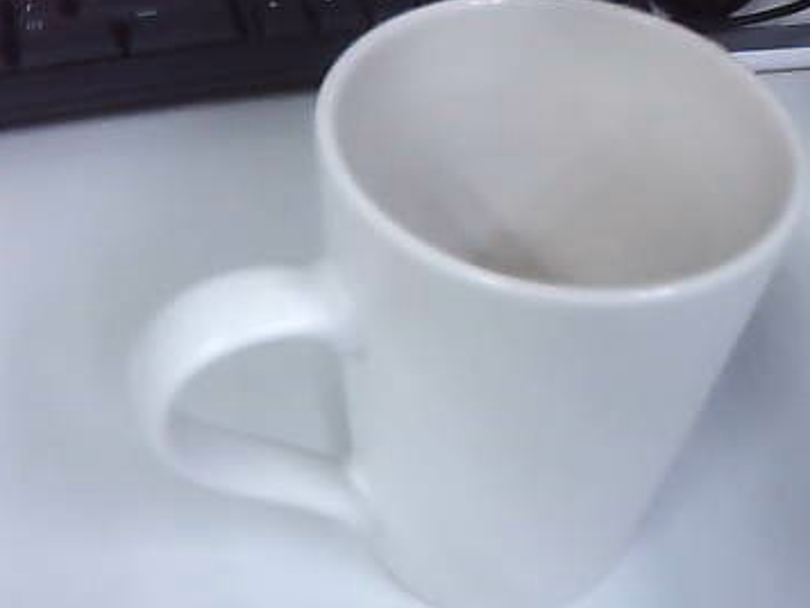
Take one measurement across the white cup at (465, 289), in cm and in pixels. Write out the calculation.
Actual size ~ 12.2 cm
Opposite edges: (343, 520), (615, 7)
Apparent size = sqrt((615 - 343)**2 + (520 - 7)**2) = 581 px
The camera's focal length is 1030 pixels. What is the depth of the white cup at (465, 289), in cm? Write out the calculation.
Depth = focal length * actual size / apparent size = 1030 * 12.2 / 581 = 21.6 cm
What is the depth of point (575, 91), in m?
0.213
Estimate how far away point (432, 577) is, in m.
0.236
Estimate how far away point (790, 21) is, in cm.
42.7
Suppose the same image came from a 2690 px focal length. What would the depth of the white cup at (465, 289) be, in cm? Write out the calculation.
Depth = focal length * actual size / apparent size = 2690 * 12.2 / 581 = 56.5 cm
